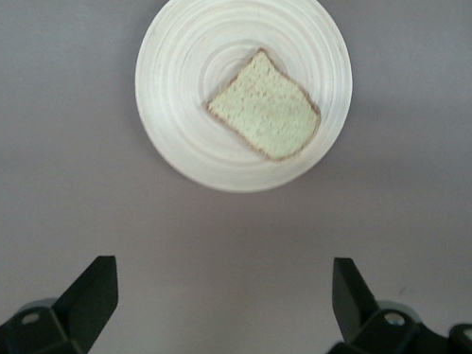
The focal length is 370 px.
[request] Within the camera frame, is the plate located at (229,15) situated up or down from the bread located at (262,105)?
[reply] up
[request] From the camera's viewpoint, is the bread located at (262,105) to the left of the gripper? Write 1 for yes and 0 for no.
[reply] 0
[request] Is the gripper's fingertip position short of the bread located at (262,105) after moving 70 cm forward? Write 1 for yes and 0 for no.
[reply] 0
